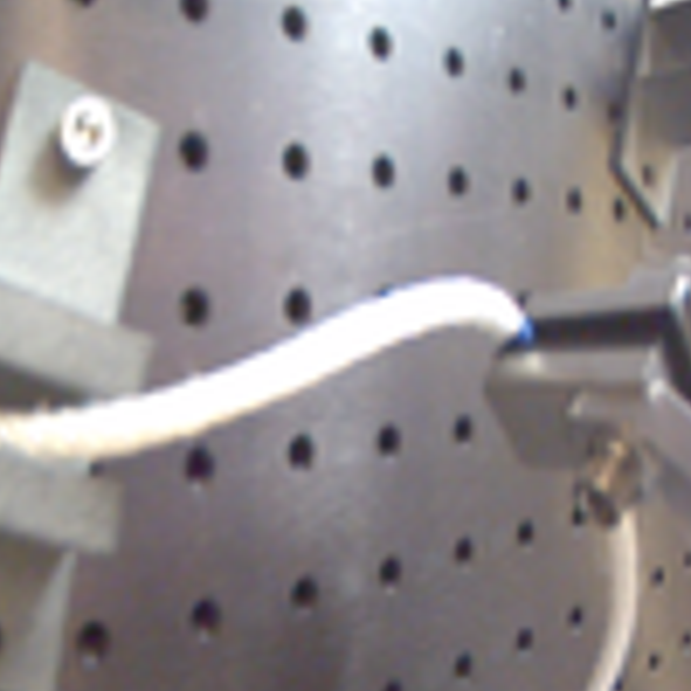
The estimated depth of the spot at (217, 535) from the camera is 0.151 m.
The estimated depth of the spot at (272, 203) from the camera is 0.159 m.
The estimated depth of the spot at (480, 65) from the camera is 0.195 m.
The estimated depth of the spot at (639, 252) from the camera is 0.237 m.
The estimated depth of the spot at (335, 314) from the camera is 0.168 m.
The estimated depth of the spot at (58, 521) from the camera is 0.105 m.
